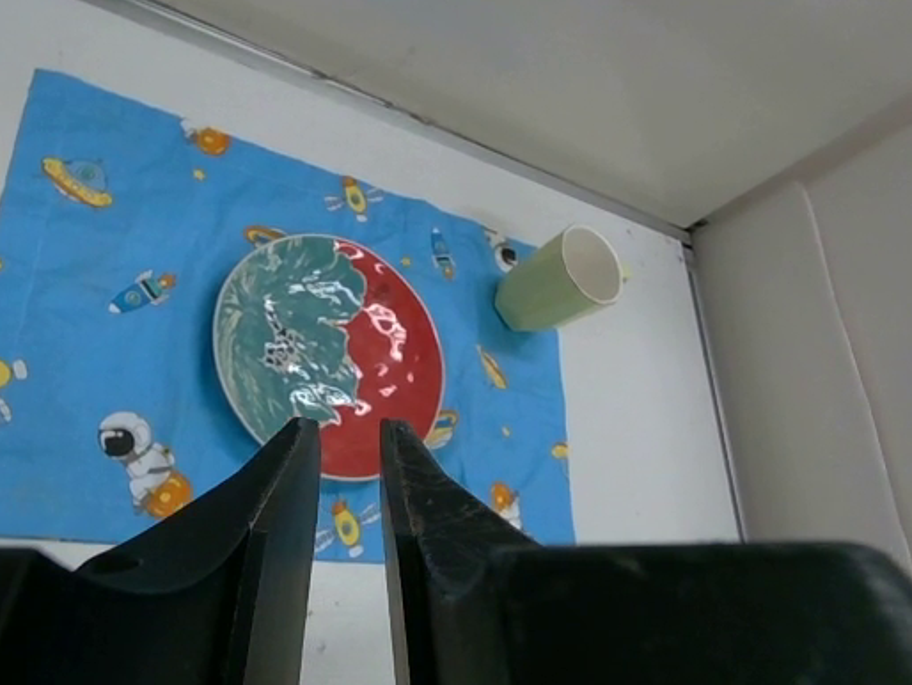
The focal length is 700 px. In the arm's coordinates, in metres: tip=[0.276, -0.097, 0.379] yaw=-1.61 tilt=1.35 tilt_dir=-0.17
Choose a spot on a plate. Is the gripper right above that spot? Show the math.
Plate: at (325, 338)
Spot straight below the gripper: (67, 587)
Offset right in the image ≈ 0.171 m
Offset up in the image ≈ 0.211 m
Image right, in the arm's axes = (cos(yaw), sin(yaw)) = (cos(-1.61), sin(-1.61)) = (-0.039, -0.999)
Image up, in the arm's axes = (-sin(yaw), cos(yaw)) = (0.999, -0.039)
Move = offset right × image right + offset up × image up = 0.171 × (-0.039, -0.999) + 0.211 × (0.999, -0.039) = (0.204, -0.179) m
Goal = tip + move = (0.276, -0.097) + (0.204, -0.179) = (0.480, -0.276) m
Length of the move = √(0.204² + (-0.179)²) = 0.271 m
Lined up (within 0.02 m)? 0.271 ≥ 0.02, so no
